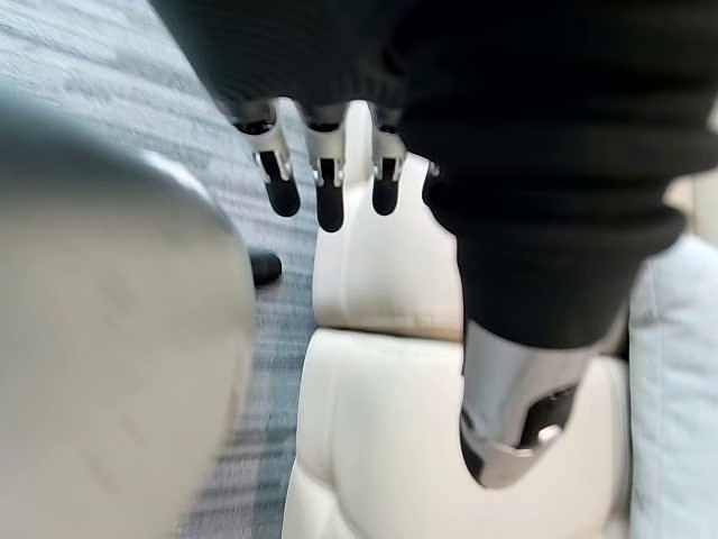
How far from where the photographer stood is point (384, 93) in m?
0.072

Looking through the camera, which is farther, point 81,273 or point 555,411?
point 81,273

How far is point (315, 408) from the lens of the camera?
1.547 ft

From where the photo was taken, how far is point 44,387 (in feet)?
0.396

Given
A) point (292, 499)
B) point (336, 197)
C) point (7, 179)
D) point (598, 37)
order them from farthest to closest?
point (292, 499) > point (336, 197) > point (7, 179) > point (598, 37)

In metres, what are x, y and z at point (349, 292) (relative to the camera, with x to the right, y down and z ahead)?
(-0.027, 0.018, 0.446)

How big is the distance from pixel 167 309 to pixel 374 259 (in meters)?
0.267

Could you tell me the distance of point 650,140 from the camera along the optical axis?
0.048 meters

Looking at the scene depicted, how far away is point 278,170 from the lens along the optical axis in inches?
5.87

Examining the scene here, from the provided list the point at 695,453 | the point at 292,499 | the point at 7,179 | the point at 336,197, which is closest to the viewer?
the point at 7,179

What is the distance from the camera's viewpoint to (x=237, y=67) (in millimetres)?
73

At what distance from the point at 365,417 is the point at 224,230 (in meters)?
0.265

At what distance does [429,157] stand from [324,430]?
0.437 m

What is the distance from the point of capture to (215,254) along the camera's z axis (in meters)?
0.175

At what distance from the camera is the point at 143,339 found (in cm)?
14.9

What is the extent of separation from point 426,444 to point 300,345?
363mm

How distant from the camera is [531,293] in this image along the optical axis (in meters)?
0.061

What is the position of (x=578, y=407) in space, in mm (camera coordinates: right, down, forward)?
(211, 130, 345)

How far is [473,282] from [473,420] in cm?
3.5

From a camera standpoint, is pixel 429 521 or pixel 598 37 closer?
pixel 598 37

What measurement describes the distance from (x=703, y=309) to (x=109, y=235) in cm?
50.6

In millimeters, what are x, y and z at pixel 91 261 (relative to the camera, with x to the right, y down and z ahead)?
(-107, -7, 130)

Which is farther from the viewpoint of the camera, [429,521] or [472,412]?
[429,521]
